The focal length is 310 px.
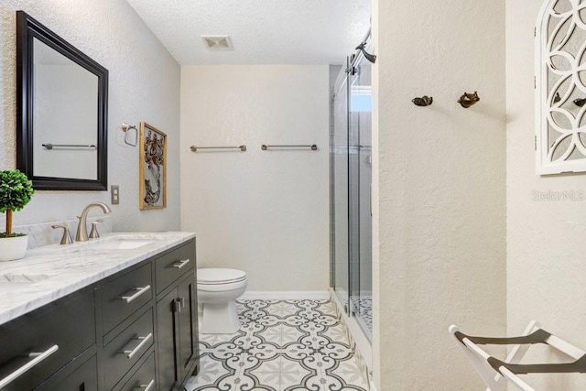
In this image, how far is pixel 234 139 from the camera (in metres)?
2.96

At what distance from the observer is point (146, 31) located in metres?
2.28

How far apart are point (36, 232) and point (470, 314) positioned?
192cm

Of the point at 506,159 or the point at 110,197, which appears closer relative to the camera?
the point at 506,159

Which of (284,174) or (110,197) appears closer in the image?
(110,197)

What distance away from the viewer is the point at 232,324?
2.32 meters

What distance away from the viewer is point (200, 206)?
2986 mm

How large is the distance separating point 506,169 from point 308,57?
200 cm

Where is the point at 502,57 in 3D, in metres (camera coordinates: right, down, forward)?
(0.94, -0.62, 1.38)

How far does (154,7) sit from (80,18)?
64cm

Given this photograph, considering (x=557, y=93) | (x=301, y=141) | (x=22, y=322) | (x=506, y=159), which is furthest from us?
(x=301, y=141)

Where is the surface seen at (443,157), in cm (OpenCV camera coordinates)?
(68, -17, 139)

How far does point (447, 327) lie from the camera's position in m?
1.39

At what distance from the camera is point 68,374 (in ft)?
2.39

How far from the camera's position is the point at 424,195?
139cm

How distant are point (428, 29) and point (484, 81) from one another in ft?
1.13

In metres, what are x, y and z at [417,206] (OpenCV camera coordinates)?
(0.56, 0.05, 1.39)

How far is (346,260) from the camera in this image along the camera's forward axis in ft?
8.20

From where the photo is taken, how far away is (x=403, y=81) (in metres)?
1.39

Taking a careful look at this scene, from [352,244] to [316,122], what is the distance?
127 cm

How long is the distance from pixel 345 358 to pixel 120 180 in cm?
183

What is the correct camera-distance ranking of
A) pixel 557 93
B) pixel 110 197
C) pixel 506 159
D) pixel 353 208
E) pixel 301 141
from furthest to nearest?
pixel 301 141 > pixel 353 208 > pixel 110 197 > pixel 506 159 > pixel 557 93

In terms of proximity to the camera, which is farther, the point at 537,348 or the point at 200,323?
the point at 200,323
